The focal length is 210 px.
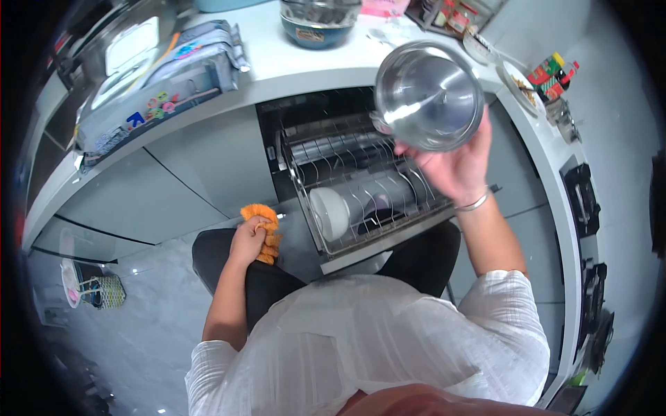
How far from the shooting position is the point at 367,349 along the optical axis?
20.4 cm

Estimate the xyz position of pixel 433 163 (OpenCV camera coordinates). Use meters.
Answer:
(0.120, -0.055, 0.258)

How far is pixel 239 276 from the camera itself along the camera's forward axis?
1.287 feet

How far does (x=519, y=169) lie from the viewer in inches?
19.64

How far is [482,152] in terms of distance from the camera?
19.3 cm

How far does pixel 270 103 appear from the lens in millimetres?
326

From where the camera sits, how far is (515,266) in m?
0.261

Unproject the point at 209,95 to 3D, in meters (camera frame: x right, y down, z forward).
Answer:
(-0.153, -0.127, 0.188)

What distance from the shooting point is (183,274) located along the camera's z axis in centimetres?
86.0

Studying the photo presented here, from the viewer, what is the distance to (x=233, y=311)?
1.129 ft

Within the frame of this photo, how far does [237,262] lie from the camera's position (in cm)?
40.1
